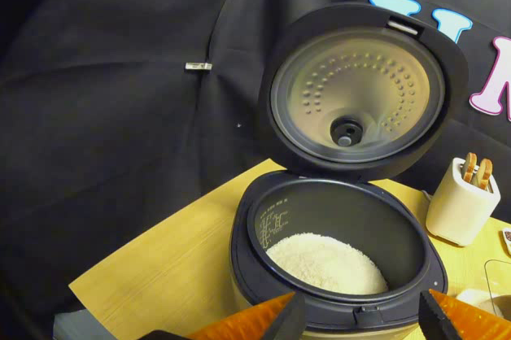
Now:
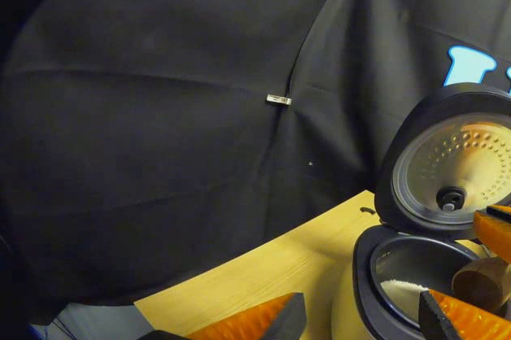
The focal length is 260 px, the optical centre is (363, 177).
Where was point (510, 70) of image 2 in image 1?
[436, 12]
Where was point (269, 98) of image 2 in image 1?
[188, 66]
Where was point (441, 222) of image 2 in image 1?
[343, 160]
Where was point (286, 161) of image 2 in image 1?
[212, 128]
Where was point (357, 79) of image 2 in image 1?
[275, 36]
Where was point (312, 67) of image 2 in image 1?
[231, 31]
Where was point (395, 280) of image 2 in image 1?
[304, 232]
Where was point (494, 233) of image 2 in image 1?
moved
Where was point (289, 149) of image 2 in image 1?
[213, 115]
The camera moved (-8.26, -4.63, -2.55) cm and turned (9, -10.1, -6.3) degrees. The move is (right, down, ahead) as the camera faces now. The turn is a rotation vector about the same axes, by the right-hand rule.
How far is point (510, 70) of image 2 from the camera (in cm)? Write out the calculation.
Same point in image 1: (436, 12)
Lens distortion: too large to triangulate
Depth by eye ≈ 68.7 cm
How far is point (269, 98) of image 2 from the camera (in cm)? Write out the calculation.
Same point in image 1: (188, 66)
Lens distortion: too large to triangulate
Depth by eye ≈ 80.0 cm
